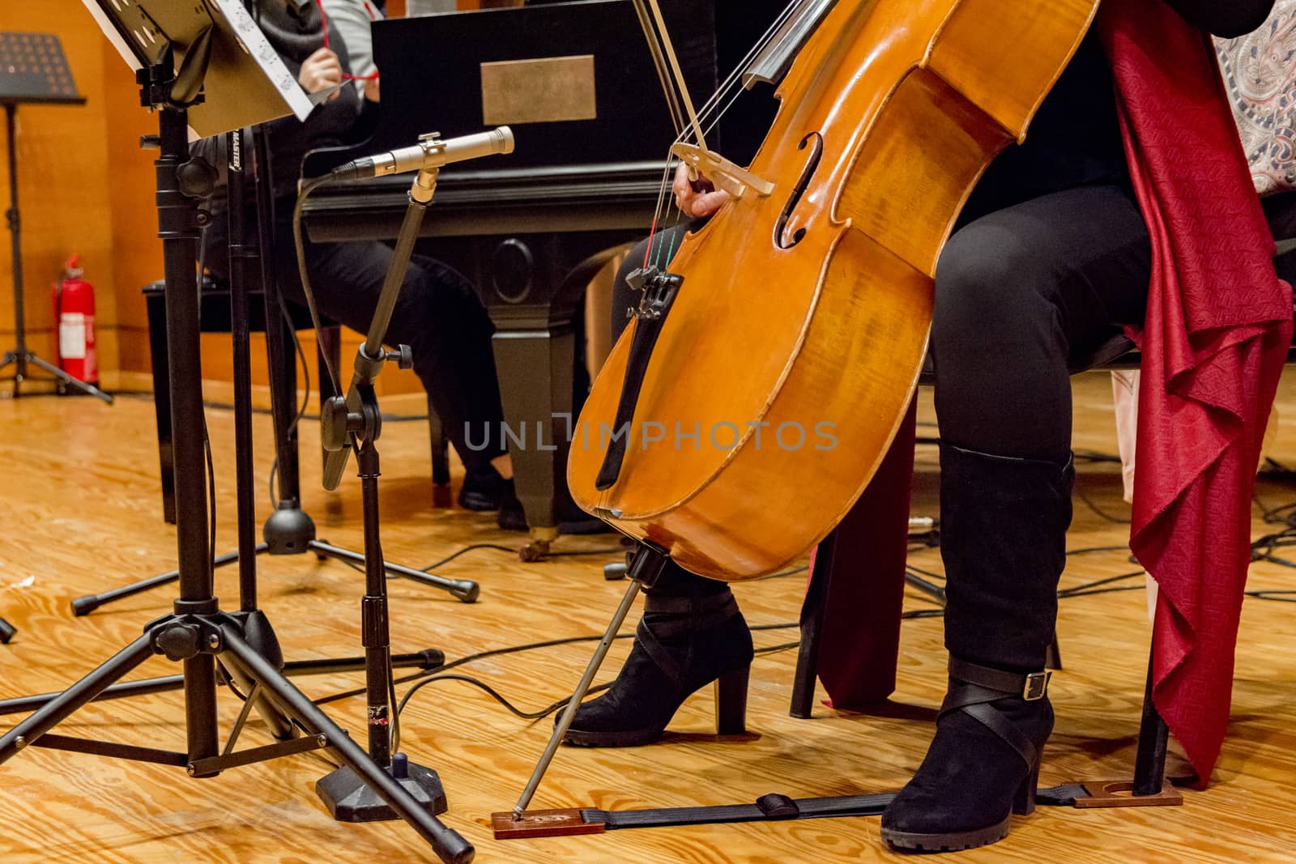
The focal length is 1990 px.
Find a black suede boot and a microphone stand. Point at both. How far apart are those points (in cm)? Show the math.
Black suede boot: at (991, 650), depth: about 214.3 cm
Microphone stand: at (362, 436), depth: about 212.1 cm
Offset across the image: about 71.3 cm
Depth offset = 214.3 - 212.1 = 2.2 cm
Straight-line distance = sqrt(offset across the image^2 + depth offset^2) = sqrt(71.3^2 + 2.2^2) = 71.3 cm
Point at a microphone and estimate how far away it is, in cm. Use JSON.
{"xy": [428, 155], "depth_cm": 200.9}
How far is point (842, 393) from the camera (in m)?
2.01
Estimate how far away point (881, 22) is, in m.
2.18
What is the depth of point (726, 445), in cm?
198.9
